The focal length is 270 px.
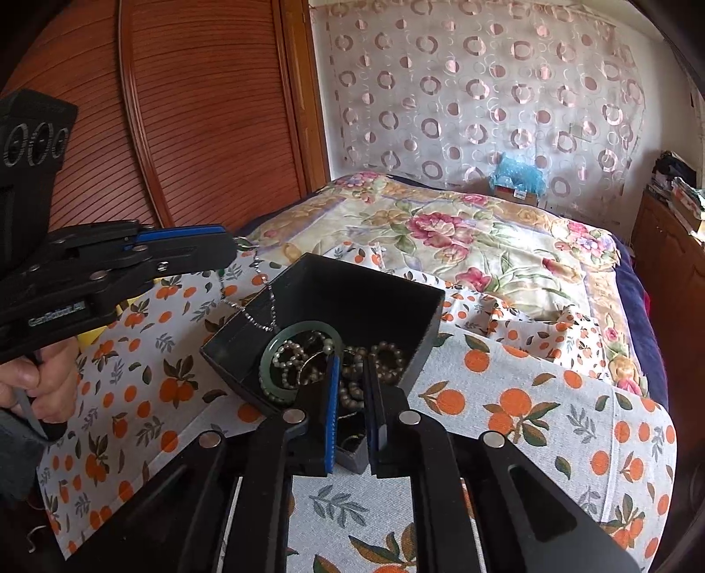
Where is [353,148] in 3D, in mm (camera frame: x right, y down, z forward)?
(18, -1198, 1955)

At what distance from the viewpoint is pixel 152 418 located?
0.594 feet

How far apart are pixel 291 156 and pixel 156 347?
3.698 ft

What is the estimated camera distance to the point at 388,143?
1.790m

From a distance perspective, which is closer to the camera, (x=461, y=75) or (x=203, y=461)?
(x=203, y=461)

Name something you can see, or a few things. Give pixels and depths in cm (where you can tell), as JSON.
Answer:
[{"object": "black box", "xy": [388, 295], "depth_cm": 20.5}, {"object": "green bangle", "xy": [270, 353]}, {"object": "orange-print cloth", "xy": [551, 419], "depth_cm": 14.7}, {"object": "wooden sliding door", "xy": [176, 110], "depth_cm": 58.8}]

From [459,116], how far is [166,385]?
1.961 m

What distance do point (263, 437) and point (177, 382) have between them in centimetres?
20.9

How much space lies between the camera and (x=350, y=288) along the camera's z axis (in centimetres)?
22.3

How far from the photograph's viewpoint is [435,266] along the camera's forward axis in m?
0.755

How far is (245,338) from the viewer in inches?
7.81

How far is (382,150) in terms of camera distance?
185.1 centimetres

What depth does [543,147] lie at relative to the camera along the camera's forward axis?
1.222 m

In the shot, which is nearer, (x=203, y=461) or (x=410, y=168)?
(x=203, y=461)

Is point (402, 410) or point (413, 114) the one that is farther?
point (413, 114)

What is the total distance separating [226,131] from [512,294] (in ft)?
3.578

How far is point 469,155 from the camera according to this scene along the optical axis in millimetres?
1544

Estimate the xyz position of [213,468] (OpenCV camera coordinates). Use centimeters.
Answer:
(-3.5, 4.3, 5.2)
